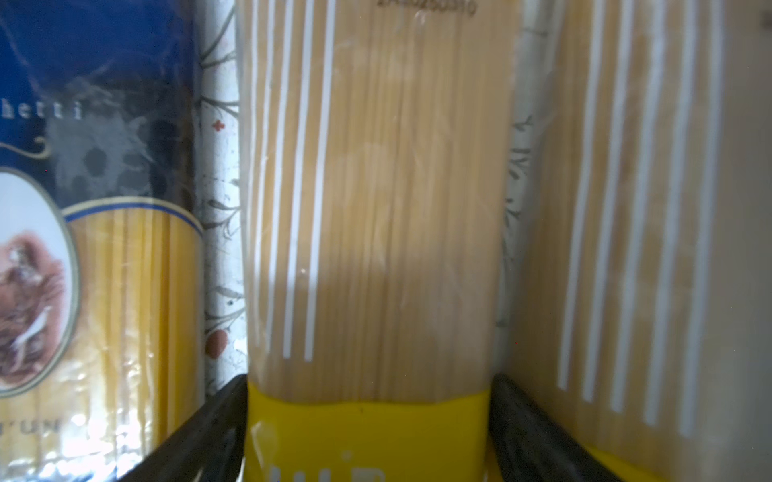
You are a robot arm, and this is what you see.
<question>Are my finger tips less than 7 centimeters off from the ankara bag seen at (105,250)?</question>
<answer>no</answer>
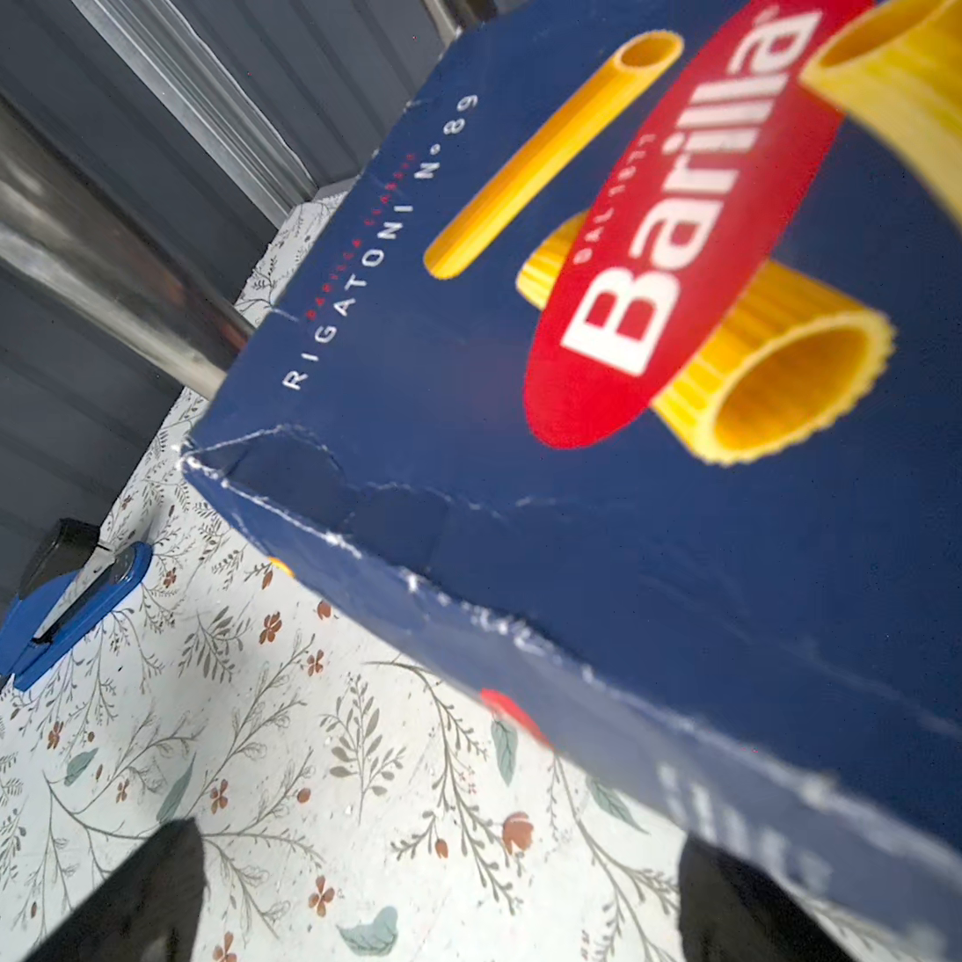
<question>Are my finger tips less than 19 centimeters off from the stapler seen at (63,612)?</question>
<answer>no</answer>
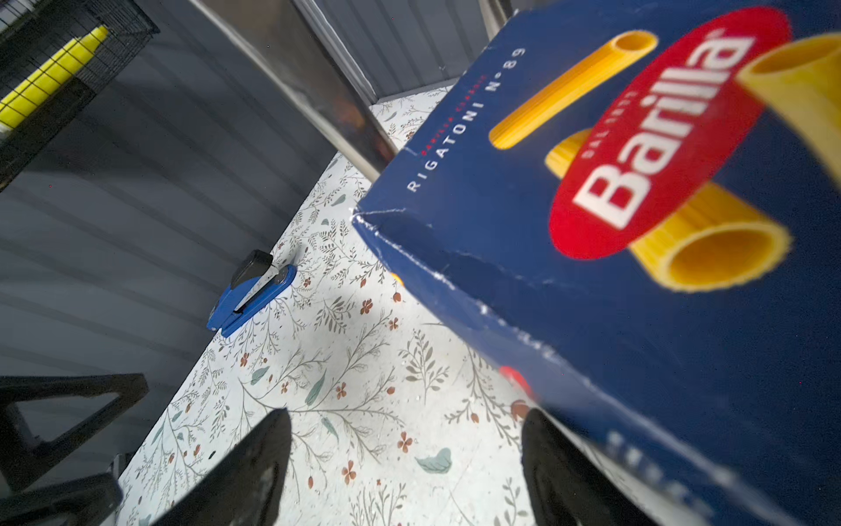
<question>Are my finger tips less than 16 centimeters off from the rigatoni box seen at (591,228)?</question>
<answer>yes</answer>
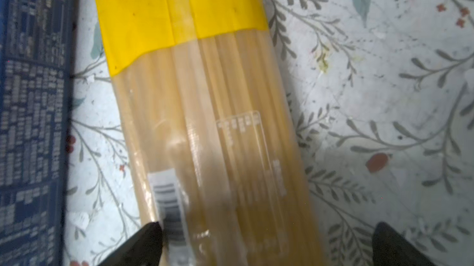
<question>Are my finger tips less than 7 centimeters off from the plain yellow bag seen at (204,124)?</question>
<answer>yes</answer>
